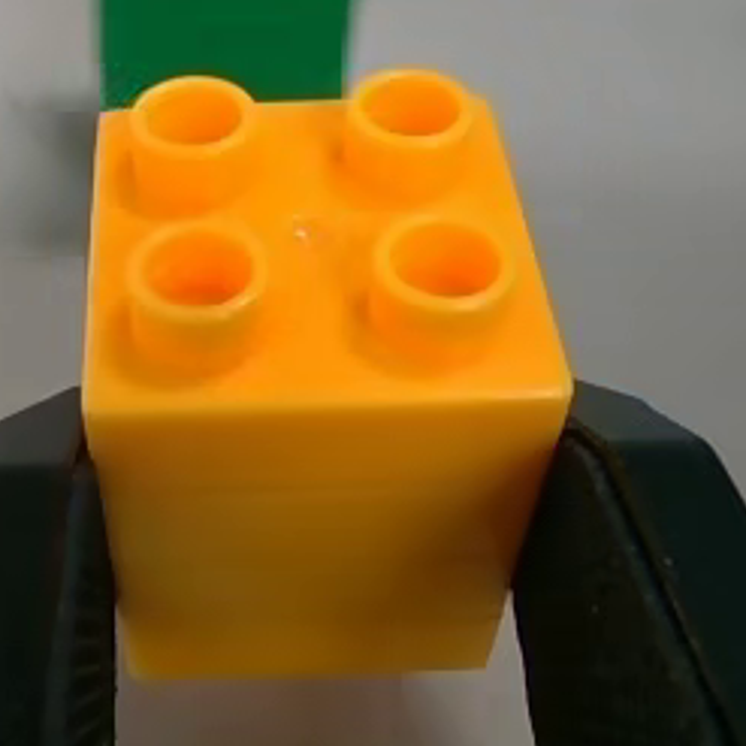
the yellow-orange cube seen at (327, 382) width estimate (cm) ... 3
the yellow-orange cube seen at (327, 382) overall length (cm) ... 5
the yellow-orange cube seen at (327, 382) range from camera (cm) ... 8
